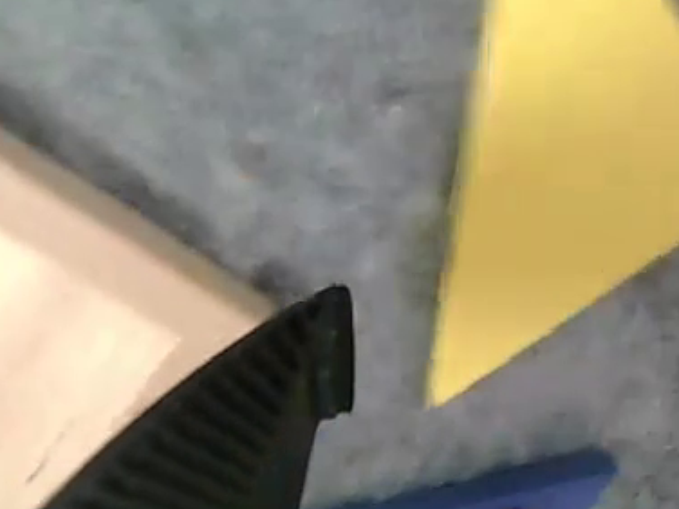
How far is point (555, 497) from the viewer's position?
153 mm

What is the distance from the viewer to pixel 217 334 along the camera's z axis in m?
0.138

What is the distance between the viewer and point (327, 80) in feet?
0.427

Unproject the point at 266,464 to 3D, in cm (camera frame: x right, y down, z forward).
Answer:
(-0.8, 2.3, 9.5)

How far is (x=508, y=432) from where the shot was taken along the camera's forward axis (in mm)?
157

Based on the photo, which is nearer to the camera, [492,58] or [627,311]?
[492,58]

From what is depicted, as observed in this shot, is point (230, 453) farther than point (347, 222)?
No

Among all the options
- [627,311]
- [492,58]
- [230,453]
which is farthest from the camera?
[627,311]

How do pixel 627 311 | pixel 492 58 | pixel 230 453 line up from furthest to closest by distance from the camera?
pixel 627 311
pixel 492 58
pixel 230 453

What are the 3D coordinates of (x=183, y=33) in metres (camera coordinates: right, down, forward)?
(-0.025, -0.035, 0.128)

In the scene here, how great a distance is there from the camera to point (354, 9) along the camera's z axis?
125mm

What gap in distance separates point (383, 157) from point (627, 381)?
0.063 meters

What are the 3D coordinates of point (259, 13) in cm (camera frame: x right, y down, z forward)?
(-1.3, -3.8, 12.6)

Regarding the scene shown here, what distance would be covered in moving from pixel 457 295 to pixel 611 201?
0.030m

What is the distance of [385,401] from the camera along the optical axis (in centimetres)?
15.5

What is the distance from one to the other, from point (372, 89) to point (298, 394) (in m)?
0.052

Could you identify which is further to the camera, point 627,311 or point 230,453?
point 627,311

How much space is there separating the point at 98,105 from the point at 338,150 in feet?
0.129

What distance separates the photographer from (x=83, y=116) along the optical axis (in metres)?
0.135

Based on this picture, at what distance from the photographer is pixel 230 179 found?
0.138m

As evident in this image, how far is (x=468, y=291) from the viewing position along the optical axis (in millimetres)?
139

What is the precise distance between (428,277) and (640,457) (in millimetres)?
56

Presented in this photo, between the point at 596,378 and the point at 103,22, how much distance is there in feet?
0.346
